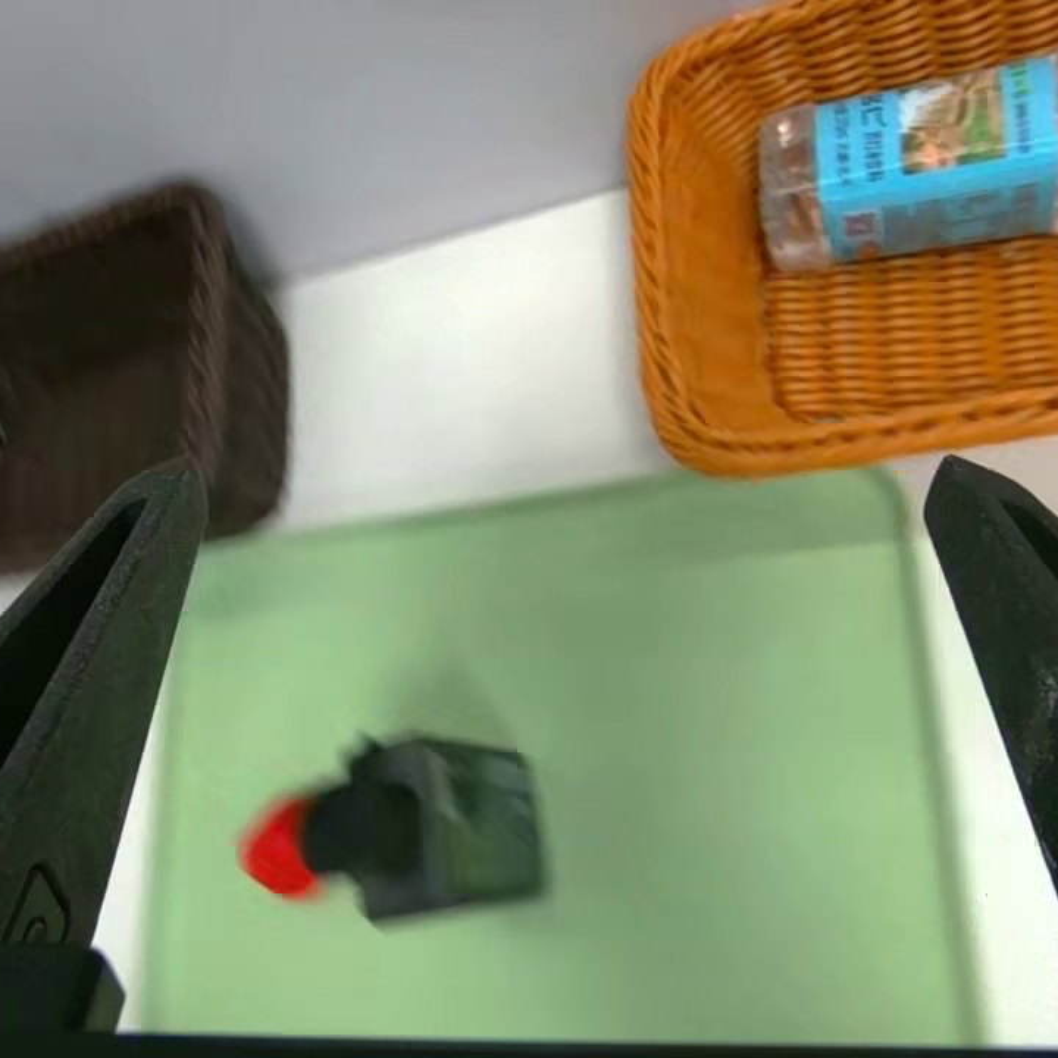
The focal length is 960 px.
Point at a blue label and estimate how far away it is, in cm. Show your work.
Pixel: (944, 149)
Edge pixels: (929, 83), (956, 244)
Span in the image = √((956 - 929)² + (244 - 83)²) = 163 px
Real span ≈ 6.2 cm
Depth = focal length · real span / span in the image = 960 · 6.2 / 163 = 36.5 cm
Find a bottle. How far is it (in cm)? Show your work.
Pixel: (1021, 149)
Edge pixels: (1005, 65), (1042, 232)
Span in the image = √((1042 - 1005)² + (232 - 65)²) = 171 px
Real span ≈ 6.4 cm
Depth = focal length · real span / span in the image = 960 · 6.4 / 171 = 35.9 cm
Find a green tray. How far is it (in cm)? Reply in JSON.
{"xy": [650, 629], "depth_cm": 42.3}
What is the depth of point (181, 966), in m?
0.482
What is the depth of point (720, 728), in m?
0.398
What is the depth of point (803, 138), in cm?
38.3
